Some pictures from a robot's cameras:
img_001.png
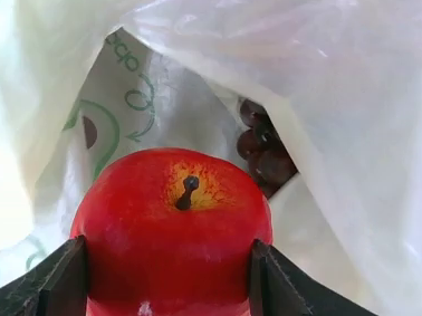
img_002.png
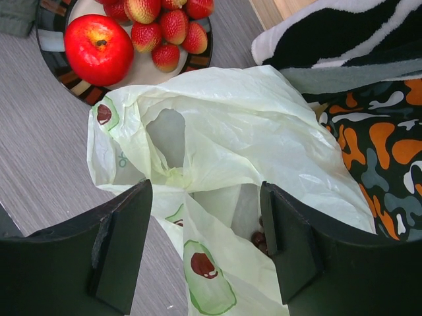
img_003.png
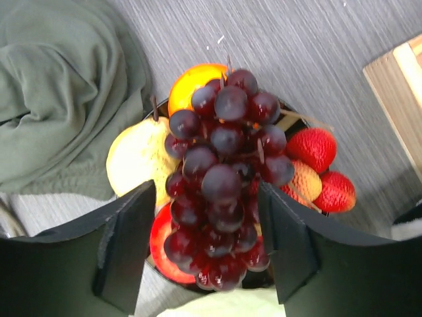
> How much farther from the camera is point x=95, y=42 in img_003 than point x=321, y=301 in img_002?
150 mm
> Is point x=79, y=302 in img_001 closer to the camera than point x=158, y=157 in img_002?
Yes
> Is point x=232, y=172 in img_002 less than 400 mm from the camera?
Yes
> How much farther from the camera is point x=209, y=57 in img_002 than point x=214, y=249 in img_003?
221 mm
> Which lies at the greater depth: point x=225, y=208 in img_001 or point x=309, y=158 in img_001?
Point x=309, y=158 in img_001
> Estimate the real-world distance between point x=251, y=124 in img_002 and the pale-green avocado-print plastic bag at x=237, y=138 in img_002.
22 mm
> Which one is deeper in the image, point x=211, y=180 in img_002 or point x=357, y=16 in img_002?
Point x=211, y=180 in img_002
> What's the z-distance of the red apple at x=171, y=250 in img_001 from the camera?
126 mm
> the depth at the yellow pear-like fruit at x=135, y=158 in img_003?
207 mm
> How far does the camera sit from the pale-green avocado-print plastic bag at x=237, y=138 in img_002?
293 mm
